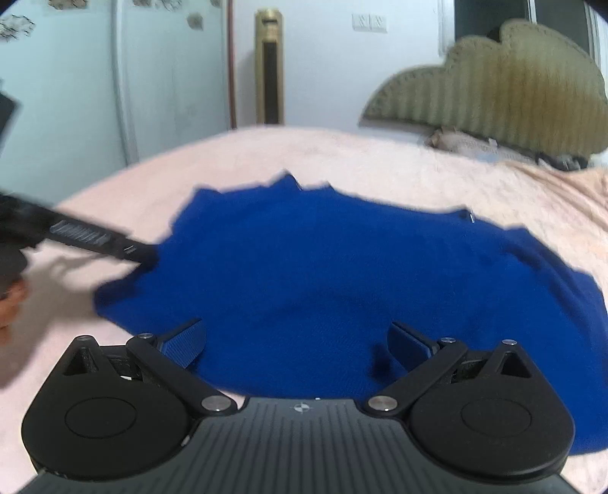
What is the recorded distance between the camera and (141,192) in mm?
418

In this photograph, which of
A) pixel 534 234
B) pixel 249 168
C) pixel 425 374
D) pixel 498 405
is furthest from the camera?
pixel 249 168

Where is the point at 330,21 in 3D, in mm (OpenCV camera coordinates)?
(137, -1240, 1109)

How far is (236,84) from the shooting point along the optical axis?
4.514 feet

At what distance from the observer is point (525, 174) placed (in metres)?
0.543

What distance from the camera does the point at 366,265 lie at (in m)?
0.231

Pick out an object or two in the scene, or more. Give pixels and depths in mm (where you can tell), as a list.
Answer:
- olive scalloped headboard (493, 84): 1023 mm
- pink bed cover (380, 160): 544 mm
- small blue shirt (322, 274): 223 mm
- pale wardrobe (76, 94)

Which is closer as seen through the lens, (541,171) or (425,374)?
(425,374)

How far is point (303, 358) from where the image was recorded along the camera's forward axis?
164 mm

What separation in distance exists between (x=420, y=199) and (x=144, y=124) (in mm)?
1039

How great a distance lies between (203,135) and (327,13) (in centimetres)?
94.3

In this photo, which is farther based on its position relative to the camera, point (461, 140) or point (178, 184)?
point (461, 140)

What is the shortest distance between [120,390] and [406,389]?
0.236 feet

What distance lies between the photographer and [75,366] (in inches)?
2.48

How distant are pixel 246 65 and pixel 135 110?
2.524ft

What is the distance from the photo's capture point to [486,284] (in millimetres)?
212

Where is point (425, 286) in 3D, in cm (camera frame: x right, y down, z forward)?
(9.7, 2.4, 21.3)

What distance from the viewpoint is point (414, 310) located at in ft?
0.631
